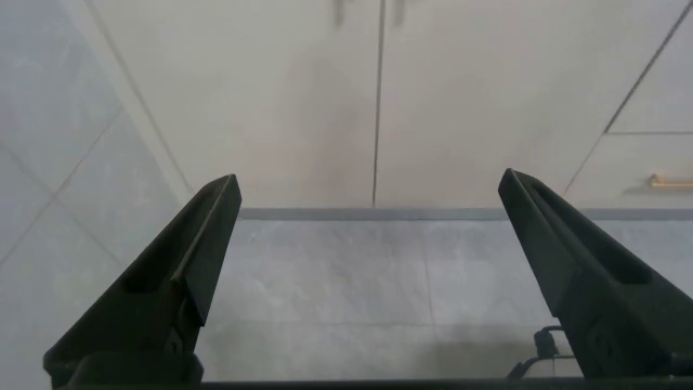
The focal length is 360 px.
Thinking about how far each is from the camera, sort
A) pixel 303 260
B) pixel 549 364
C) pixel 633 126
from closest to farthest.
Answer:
pixel 549 364, pixel 633 126, pixel 303 260

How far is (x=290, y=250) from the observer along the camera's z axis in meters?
0.805

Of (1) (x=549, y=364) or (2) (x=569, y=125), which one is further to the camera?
(2) (x=569, y=125)

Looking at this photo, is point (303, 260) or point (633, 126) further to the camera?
point (303, 260)

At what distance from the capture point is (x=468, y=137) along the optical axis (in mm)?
628

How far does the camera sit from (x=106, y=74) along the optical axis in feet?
1.739

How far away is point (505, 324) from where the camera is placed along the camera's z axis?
2.329ft

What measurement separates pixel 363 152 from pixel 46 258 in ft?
1.594

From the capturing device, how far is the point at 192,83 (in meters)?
0.541

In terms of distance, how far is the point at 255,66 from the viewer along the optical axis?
1.710ft

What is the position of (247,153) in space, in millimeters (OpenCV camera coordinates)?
(-174, -80, 647)

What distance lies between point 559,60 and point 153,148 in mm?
677

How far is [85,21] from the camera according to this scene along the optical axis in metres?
0.473

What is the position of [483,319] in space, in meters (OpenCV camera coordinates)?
(0.282, 0.245, 0.715)

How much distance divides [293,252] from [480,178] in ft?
1.400

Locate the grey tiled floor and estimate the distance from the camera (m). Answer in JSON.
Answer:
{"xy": [347, 293], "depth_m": 0.748}

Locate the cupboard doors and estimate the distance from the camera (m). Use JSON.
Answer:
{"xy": [271, 98], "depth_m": 0.561}

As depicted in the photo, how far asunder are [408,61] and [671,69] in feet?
1.300

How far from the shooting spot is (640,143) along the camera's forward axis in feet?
2.087
